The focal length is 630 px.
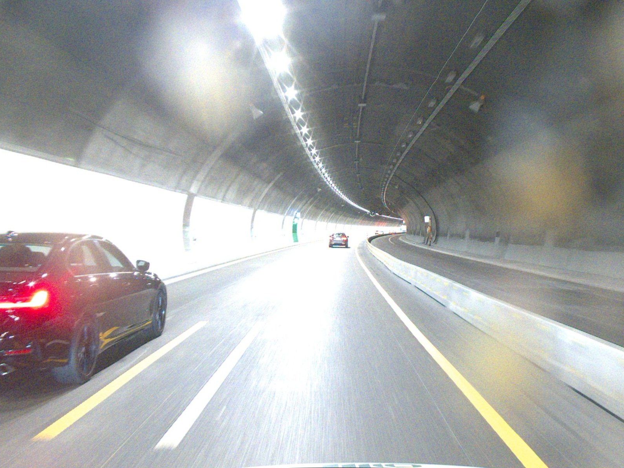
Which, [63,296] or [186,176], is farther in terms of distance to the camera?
[186,176]

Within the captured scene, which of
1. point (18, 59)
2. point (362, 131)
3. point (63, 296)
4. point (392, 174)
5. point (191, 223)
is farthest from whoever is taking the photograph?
point (392, 174)

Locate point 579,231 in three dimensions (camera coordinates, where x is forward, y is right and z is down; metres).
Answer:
(25.34, 10.96, -0.12)

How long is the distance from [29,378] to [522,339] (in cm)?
569

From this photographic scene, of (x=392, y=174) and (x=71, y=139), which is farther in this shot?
(x=392, y=174)

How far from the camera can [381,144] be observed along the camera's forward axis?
163 ft

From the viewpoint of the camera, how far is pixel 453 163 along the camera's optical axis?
41620 mm

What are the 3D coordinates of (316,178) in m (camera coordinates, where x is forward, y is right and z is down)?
(66.86, 0.44, -5.63)

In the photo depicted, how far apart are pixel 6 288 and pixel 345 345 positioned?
15.4ft

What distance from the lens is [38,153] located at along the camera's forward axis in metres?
14.3

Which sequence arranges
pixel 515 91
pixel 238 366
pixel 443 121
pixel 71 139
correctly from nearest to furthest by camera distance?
pixel 238 366, pixel 71 139, pixel 515 91, pixel 443 121

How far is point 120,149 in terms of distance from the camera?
18629 millimetres

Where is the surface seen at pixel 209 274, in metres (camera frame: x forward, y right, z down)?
(22.66, -3.67, 1.37)

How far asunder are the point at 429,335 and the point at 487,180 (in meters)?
29.9

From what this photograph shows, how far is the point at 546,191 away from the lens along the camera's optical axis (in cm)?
2858

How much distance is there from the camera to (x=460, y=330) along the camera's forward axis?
9.94m

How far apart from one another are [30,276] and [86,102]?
10.4 meters

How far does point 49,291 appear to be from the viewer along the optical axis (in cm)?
574

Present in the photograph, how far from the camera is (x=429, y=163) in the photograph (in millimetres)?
47785

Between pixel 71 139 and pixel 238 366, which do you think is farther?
pixel 71 139

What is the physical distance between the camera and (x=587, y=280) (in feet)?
67.5

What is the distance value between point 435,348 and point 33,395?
5.00 m

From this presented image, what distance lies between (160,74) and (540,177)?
18583 millimetres
